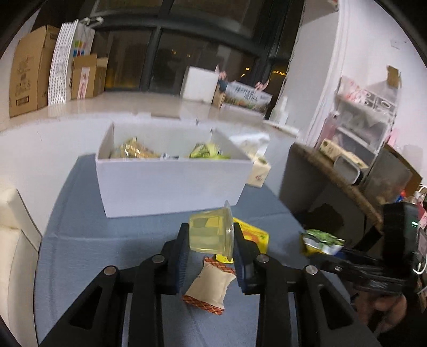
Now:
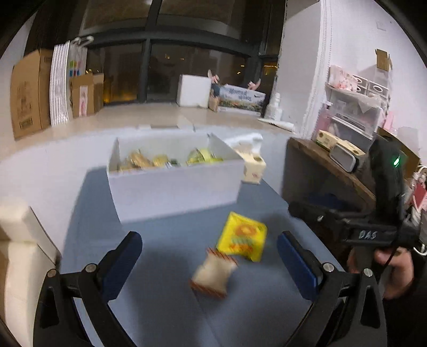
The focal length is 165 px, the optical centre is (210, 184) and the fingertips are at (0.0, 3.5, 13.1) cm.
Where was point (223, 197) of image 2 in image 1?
[224, 199]
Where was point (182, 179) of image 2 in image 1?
[181, 174]
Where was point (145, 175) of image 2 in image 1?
[139, 164]
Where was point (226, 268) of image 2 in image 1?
[225, 281]
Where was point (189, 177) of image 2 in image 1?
[190, 172]
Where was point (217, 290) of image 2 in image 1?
[214, 306]
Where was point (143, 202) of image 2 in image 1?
[135, 196]
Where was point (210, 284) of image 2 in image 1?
[207, 299]
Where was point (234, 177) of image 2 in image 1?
[239, 177]
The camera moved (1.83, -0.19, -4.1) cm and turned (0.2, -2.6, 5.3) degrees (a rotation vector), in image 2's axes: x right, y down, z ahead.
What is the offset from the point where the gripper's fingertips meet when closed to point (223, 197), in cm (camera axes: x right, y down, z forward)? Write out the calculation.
Match in image 1: (224, 199)
Lens distortion: small
With the camera's turn undone = (224, 199) rotated by (-0.2, 2.6, -5.3) degrees = (233, 198)
Parallax in x = 233 - 223 = 10 px
Pixels from centre = 233 - 210 = 23 px
Depth = (focal length * move right - pixels from centre * move ahead) / parallax = (165 * 1.83 - 23 * (-4.1)) / 10 = (301.95 - (-94.3)) / 10 = 396.25 / 10 = 39.6 cm
Right of the camera = (x - centre x) * depth / focal length = (223 - 210) * 39.6 / 165 = 3.1 cm
Down from the camera = (y - centre y) * depth / focal length = (197 - 184) * 39.6 / 165 = 3.1 cm
From the fingertips = (right, down, depth) - fingertips = (3.1, 3.1, 39.6) - (0.0, 3.5, 13.1) = (3.1, -0.4, 26.5) cm
If I closed now, would that point be between the fingertips? no
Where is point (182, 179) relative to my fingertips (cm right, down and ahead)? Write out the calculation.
Match in image 1: (181, 174)
Lens distortion: small
With the camera's turn undone = (181, 174) rotated by (-0.2, 2.6, -5.3) degrees = (188, 177)
Parallax in x = 188 - 182 = 6 px, too small to triangulate
Estimated depth: about 30.7 cm
Right of the camera: about -5.3 cm
Down from the camera: about -1.1 cm
From the fingertips = (right, down, depth) - fingertips = (-5.3, -1.1, 30.7) - (0.0, 3.5, 13.1) = (-5.3, -4.6, 17.6) cm
If I closed now, would that point be between the fingertips? no
